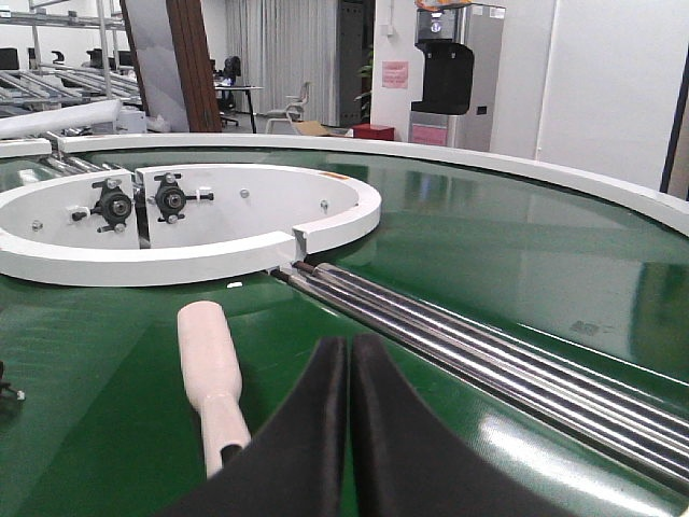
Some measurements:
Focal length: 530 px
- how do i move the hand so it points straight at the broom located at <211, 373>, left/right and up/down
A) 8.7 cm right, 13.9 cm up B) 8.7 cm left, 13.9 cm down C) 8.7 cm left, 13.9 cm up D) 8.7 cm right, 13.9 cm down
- B
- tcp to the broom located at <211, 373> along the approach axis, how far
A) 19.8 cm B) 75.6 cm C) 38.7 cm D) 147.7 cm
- A
